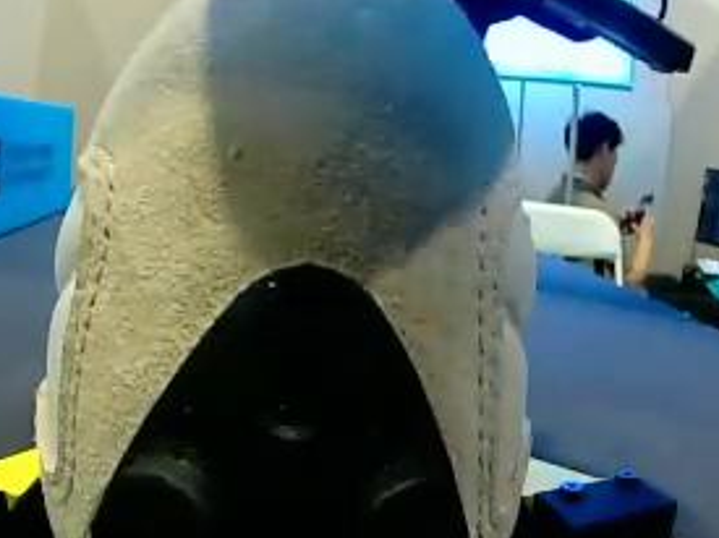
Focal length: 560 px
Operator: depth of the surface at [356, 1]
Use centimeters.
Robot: approx. 6.7 cm
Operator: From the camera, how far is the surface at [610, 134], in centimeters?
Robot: approx. 186.9 cm
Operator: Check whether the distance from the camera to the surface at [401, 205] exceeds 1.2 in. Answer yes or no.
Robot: yes
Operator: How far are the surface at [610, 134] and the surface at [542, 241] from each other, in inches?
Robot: approx. 23.0 in
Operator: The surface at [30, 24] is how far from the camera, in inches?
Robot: approx. 86.5 in
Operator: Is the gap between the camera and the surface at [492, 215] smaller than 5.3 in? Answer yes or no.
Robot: yes
